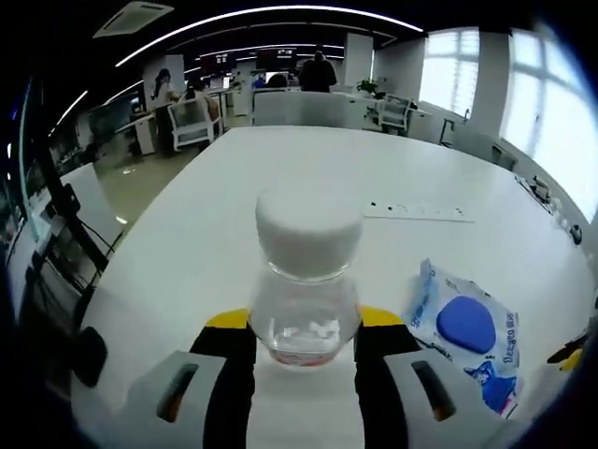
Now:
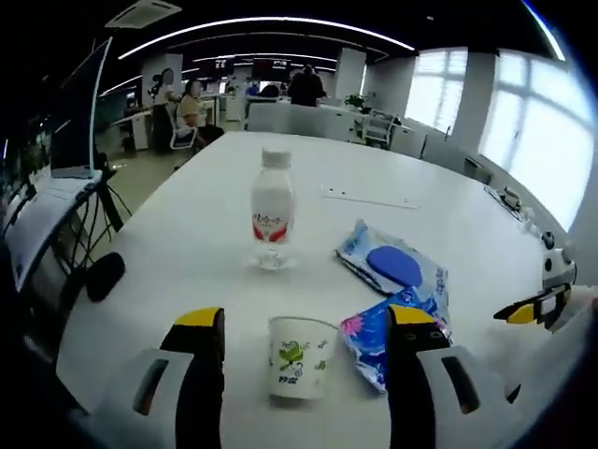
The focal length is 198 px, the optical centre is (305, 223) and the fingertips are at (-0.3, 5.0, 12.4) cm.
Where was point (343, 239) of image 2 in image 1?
[408, 299]
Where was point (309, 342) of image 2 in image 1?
out of view
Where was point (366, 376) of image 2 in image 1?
out of view
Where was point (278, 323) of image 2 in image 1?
out of view
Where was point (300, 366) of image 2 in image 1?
out of view
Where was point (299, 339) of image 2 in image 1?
out of view
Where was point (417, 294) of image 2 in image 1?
[494, 368]
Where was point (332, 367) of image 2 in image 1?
out of view
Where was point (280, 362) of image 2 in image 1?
out of view
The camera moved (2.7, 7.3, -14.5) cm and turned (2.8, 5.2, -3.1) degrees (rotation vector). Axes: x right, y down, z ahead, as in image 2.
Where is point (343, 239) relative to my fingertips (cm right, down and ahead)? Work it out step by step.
Same point in image 1: (408, 299)
Lens distortion: too large to triangulate
Depth ≈ 36.5 cm
Right of the camera ≈ 7.2 cm
Down from the camera ≈ 3.1 cm
From the fingertips = (right, down, depth) − fingertips = (7.2, 3.1, 36.5) − (-0.3, 5.0, 12.4) = (7.5, -1.9, 24.1) cm
Would closing now pinch that exact spot? no
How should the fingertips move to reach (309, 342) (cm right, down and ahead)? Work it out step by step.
Same point in image 1: out of view, so can't triangulate
Depth ≈ 15.6 cm
Right of the camera ≈ 0.4 cm
Down from the camera ≈ 10.8 cm
From the fingertips = (right, down, depth) − fingertips = (0.4, 10.8, 15.6) − (-0.3, 5.0, 12.4) = (0.7, 5.8, 3.2) cm
Would closing now pinch that exact spot? no
